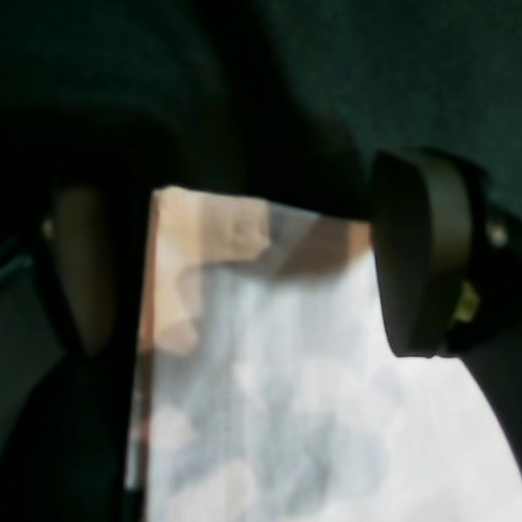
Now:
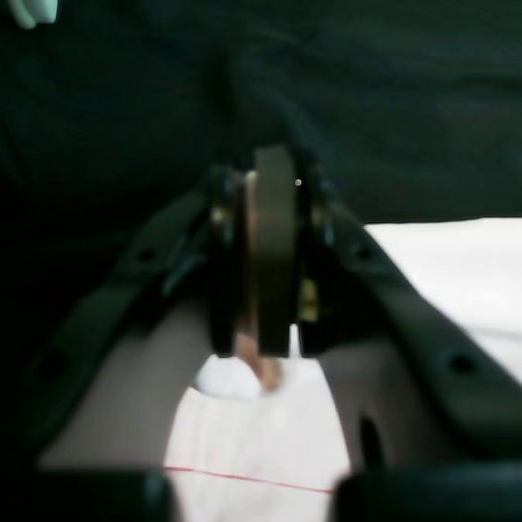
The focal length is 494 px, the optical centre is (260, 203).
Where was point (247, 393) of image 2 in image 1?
[294, 427]
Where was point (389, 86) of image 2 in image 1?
out of view
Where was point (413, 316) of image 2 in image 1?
on the gripper
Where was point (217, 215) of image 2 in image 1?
on the gripper
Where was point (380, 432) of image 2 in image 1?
on the gripper
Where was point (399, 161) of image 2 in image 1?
out of view
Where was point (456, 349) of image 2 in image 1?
on the gripper
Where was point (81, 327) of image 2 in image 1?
on the gripper
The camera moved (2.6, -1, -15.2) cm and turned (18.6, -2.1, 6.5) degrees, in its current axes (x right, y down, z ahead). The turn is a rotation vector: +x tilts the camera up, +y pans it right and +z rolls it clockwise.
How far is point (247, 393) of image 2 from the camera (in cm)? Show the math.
Same point in image 1: (294, 427)
Lens distortion: small
Without the rotation = (294, 427) rotated by (-18.6, 2.1, -6.5) degrees = (365, 656)
Parallax in y = 656 − 393 = 263 px
Pixels from centre = 656 − 203 = 453 px
Depth = (focal length × move down − pixels from centre × move ahead) / parallax = (494 × (-1) − 453 × (-15.2)) / 263 = (-494 − (-6885.6)) / 263 = 6391.6 / 263 = 24.3 cm
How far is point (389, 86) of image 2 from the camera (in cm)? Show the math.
Same point in image 1: out of view, so can't triangulate
Depth by eye ≈ 30.4 cm
